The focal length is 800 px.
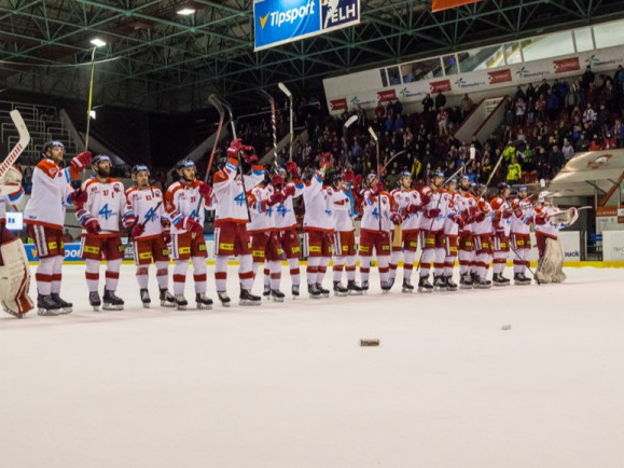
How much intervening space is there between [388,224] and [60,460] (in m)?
8.77

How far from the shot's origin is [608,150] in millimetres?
21811

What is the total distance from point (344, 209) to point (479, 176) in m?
13.6

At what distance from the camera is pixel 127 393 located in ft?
12.4

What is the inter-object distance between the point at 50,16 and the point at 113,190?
18.2 meters

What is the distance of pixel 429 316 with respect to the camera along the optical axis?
294 inches

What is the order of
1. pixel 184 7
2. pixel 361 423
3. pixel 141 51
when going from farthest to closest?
pixel 141 51 → pixel 184 7 → pixel 361 423

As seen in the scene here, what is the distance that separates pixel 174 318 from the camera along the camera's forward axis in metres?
7.52

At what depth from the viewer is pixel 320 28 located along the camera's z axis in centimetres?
1137

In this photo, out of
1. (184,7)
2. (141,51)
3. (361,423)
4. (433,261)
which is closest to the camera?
(361,423)

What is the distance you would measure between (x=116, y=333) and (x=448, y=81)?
24.0 metres

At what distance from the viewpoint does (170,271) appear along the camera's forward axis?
18741 mm

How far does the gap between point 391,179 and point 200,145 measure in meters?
10.9

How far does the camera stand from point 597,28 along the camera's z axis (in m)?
24.9

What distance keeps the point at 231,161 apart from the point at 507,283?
5.71 metres

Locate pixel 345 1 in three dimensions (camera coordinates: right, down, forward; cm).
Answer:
(47, -325, 1117)

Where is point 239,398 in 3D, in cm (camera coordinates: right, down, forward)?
(-33, 74, 361)

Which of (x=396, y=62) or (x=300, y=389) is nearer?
(x=300, y=389)

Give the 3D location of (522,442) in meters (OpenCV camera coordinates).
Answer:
(0.74, 0.74, 2.82)

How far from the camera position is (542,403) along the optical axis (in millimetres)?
3455

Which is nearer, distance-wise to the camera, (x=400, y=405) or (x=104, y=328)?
(x=400, y=405)

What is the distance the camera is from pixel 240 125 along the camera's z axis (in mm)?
34478

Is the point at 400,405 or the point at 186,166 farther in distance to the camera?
the point at 186,166
